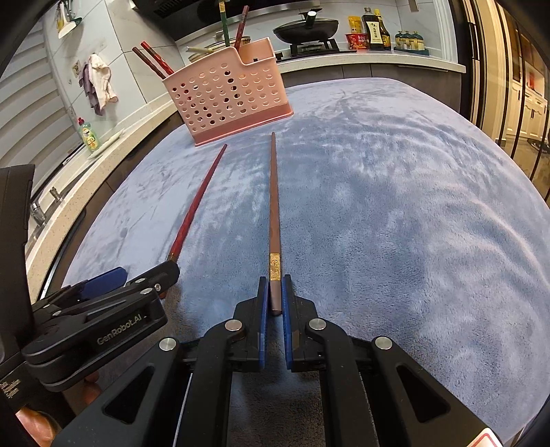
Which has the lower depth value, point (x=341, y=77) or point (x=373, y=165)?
Point (x=373, y=165), by the look of it.

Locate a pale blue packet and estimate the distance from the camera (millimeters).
I can't tell, because I don't see any pale blue packet.

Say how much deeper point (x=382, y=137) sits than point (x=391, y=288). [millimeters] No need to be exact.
It's 96 millimeters deeper.

